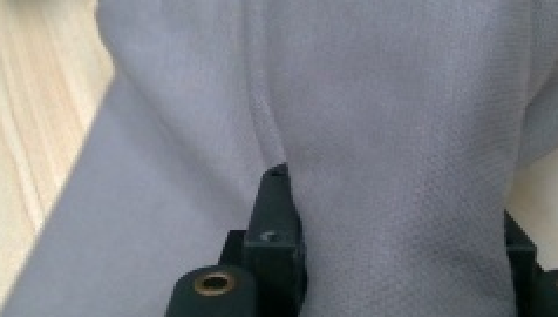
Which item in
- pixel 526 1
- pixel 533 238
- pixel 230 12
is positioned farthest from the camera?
pixel 230 12

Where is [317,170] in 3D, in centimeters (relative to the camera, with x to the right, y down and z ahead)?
(0.6, 0.2, 8.4)

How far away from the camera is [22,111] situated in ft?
0.670

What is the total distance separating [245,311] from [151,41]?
143 mm

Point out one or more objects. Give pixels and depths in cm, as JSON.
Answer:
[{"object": "fabric", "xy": [406, 118], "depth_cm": 7.3}]

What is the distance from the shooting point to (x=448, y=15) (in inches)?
2.83

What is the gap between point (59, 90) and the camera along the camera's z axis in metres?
0.207

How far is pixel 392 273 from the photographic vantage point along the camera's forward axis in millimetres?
67

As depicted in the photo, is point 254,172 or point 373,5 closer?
point 373,5

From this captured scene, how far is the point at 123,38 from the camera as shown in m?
0.195

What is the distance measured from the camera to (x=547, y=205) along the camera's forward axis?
0.482 ft

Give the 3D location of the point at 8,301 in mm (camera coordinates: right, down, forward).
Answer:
(-85, 45, 165)

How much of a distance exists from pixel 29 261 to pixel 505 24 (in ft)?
0.527

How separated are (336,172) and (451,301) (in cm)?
2.6

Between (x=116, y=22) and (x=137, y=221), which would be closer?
(x=137, y=221)

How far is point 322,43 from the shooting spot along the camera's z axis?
8.7 cm

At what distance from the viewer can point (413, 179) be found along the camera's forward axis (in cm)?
6.9

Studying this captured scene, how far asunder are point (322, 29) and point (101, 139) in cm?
12.7
